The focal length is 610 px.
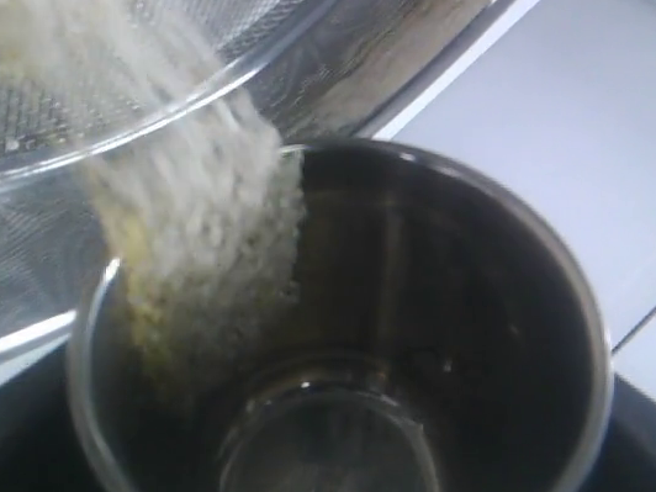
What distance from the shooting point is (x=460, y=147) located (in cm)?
96.6

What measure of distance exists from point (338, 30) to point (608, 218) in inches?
35.15

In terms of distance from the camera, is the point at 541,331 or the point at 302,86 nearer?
the point at 541,331

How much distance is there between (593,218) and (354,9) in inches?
34.59

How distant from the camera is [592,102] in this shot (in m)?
0.979

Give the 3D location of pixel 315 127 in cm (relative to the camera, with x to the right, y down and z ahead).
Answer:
(-0.4, -3.7, 18.9)

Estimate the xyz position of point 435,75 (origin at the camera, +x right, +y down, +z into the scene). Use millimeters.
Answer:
(32, -50, 176)

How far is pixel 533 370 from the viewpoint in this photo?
98 mm

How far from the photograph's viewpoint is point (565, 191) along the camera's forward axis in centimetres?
96.3

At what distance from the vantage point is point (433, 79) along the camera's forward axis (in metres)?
0.177

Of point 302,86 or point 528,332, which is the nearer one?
point 528,332

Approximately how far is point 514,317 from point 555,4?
104.3 centimetres

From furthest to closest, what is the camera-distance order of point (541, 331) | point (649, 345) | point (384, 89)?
point (649, 345) > point (384, 89) > point (541, 331)

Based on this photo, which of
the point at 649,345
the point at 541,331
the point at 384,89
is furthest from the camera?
the point at 649,345

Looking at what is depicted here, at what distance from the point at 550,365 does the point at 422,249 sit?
0.029m

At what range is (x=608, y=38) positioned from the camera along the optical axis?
98.8 cm

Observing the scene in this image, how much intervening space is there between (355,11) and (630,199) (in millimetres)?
915

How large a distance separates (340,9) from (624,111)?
934mm

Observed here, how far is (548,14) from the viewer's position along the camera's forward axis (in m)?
0.992

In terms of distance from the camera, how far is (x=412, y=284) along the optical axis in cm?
11.6

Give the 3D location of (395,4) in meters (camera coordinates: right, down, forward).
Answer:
(0.020, -0.073, 0.182)

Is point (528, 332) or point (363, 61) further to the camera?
point (363, 61)

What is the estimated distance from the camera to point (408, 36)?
0.592 feet
